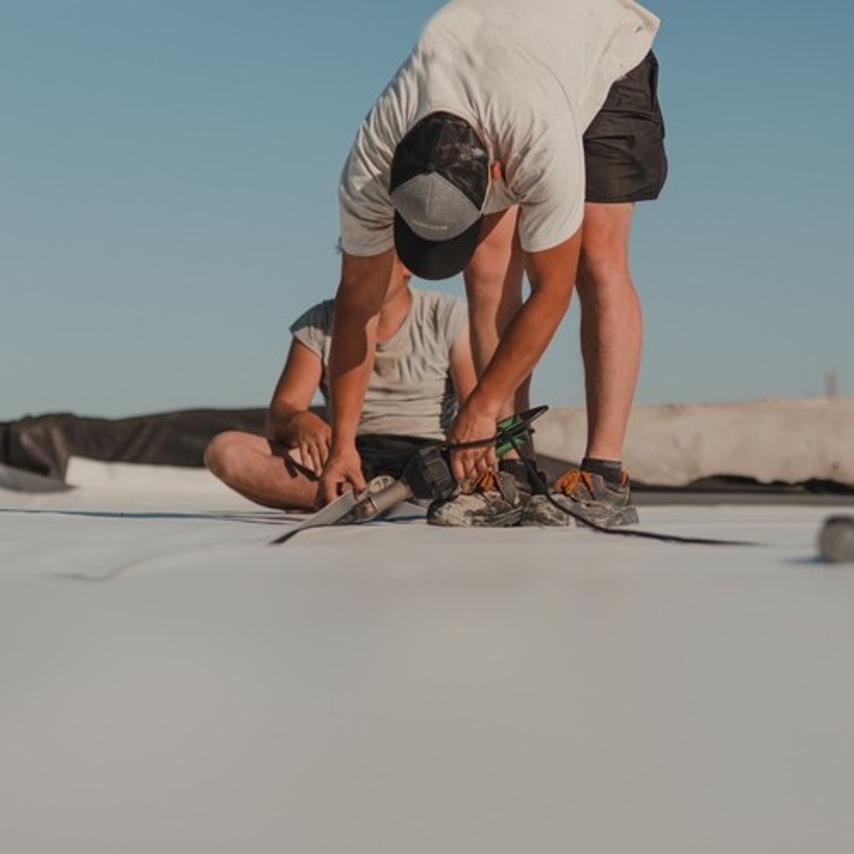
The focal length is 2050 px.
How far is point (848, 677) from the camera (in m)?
2.370
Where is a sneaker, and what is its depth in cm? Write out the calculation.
Position in the image: (581, 503)
Endpoints: (525, 508), (629, 499)
Size in pixels = sqrt((629 - 525)**2 + (508 - 499)**2) = 104 px
Actual size ~ 18.6 cm
Depth = focal length * actual size / size in pixels = 2050 * 18.6 / 104 = 366.6 cm
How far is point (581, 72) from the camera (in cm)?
359.9
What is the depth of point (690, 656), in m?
2.423
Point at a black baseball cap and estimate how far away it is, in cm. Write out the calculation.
Position in the image: (438, 195)
Endpoints: (432, 279), (444, 113)
Size in pixels = sqrt((444 - 432)**2 + (279 - 113)**2) = 166 px
Actual size ~ 26.8 cm
Depth = focal length * actual size / size in pixels = 2050 * 26.8 / 166 = 331.0 cm
